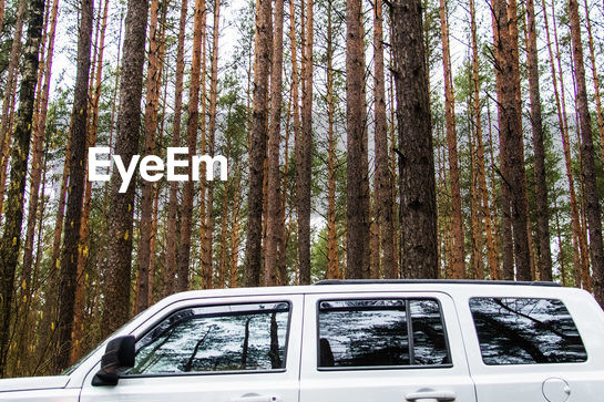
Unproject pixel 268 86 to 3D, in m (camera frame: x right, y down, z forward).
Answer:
(-0.66, -2.25, 15.51)

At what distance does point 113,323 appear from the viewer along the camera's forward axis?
9901 mm

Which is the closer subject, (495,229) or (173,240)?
(173,240)

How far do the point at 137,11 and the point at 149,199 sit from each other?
9.20 meters

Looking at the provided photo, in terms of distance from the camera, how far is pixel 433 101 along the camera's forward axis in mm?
31189

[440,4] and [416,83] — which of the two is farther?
[440,4]

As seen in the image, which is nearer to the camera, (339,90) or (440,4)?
(440,4)

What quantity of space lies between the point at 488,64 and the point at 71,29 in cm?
1341

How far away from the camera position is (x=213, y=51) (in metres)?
23.8

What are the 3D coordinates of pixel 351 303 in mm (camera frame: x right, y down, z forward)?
(307, 641, 5042)

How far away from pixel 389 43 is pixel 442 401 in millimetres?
4914

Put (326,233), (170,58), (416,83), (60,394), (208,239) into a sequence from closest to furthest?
(60,394), (416,83), (208,239), (170,58), (326,233)

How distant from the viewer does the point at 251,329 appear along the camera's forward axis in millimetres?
4923

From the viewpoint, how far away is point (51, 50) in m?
22.5

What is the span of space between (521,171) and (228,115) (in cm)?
1756

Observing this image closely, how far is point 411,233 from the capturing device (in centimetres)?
816

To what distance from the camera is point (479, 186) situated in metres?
25.2

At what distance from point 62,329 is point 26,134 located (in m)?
2.54

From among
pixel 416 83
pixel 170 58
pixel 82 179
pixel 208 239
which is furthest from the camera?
pixel 170 58

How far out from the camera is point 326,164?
3096cm

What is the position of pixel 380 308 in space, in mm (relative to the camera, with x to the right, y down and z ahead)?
(486, 667, 5044)

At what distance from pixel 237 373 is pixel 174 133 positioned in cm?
2143

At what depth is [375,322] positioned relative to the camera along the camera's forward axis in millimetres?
4999
